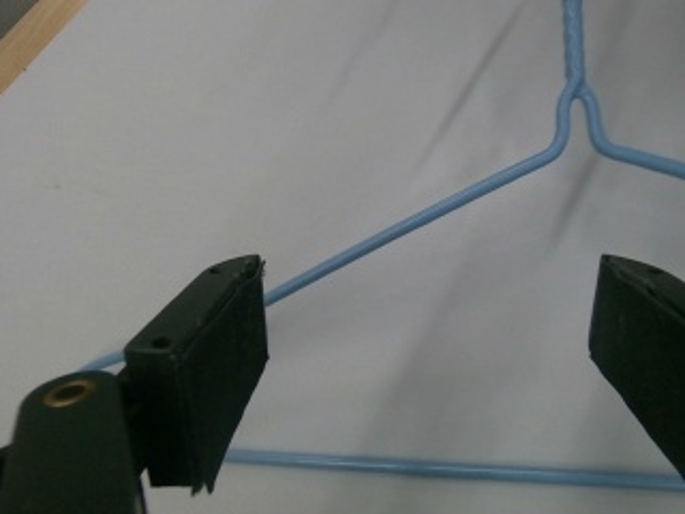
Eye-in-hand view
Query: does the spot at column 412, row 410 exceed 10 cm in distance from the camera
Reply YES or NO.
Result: YES
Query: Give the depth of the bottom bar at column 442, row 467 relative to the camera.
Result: 14.8 cm.
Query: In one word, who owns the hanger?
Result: Unknown
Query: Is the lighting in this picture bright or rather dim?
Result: The lighting is rather dim, with soft, faint shadows on the pale surface.
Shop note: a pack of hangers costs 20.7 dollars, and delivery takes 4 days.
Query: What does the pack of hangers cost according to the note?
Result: 20.7 dollars
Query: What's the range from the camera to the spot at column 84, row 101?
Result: Roughly 27.9 cm from the viewpoint.
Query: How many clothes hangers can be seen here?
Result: Just one
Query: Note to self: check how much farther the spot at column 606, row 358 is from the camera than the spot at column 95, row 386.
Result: Looks like 2.2 cm.
